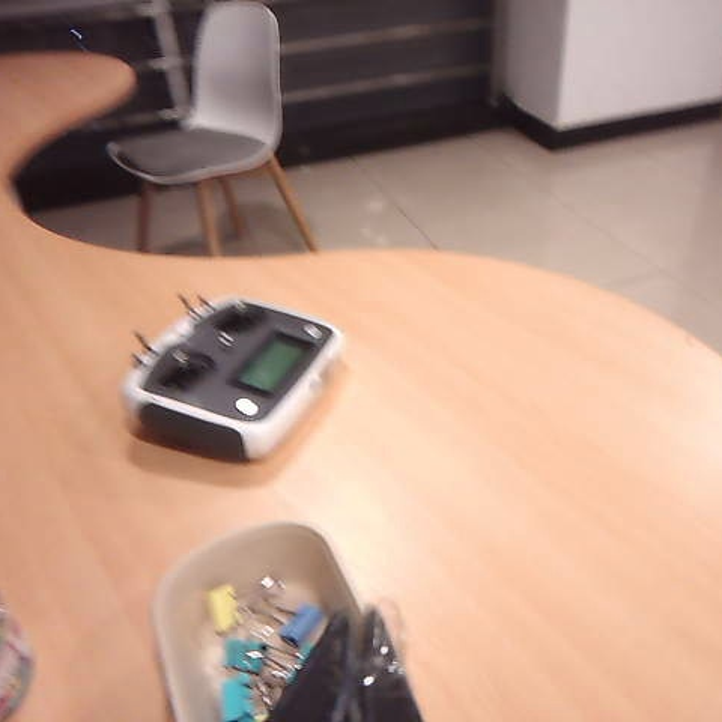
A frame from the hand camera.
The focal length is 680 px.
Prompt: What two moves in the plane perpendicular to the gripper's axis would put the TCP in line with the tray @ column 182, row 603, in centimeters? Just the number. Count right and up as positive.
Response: (-14.3, -27.8)

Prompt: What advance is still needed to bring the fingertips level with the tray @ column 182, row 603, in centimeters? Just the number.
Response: 22.4

